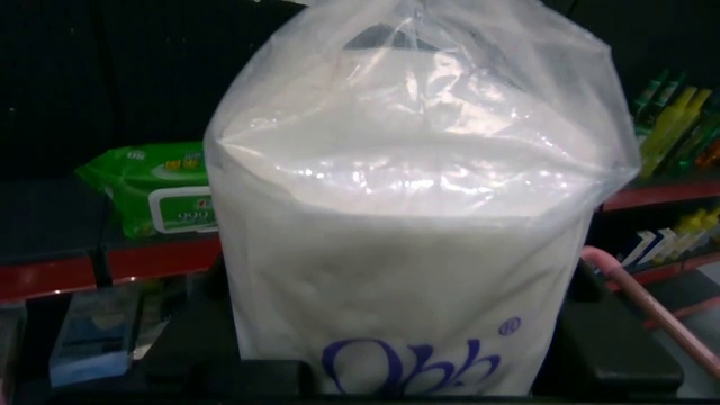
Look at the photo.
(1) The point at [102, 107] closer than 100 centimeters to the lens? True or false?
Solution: True
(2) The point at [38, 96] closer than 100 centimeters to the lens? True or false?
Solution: True
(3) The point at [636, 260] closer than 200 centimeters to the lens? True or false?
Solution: True
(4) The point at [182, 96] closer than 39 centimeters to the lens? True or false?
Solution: False
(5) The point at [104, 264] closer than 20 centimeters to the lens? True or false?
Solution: False
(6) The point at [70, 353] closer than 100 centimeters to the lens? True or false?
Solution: True
